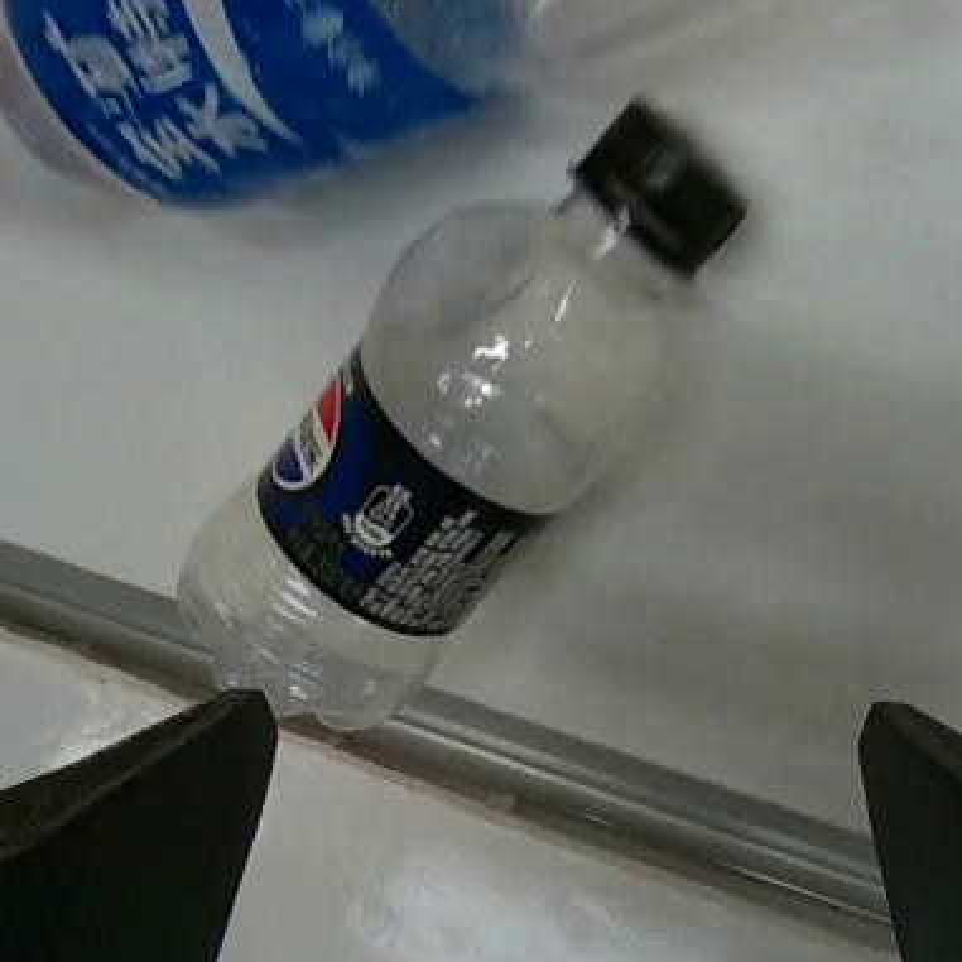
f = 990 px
Toward which side of the frame must the blue-labelled bottle at (228, 87) be moved to get to the dark-labelled bottle at (458, 427)? Say left or right.
right
On the screen, to get to the dark-labelled bottle at (458, 427), which vertical direction does the blue-labelled bottle at (228, 87) need to take?
down
Would you say the dark-labelled bottle at (458, 427) is narrower than 2 cm? Return a boolean.
false
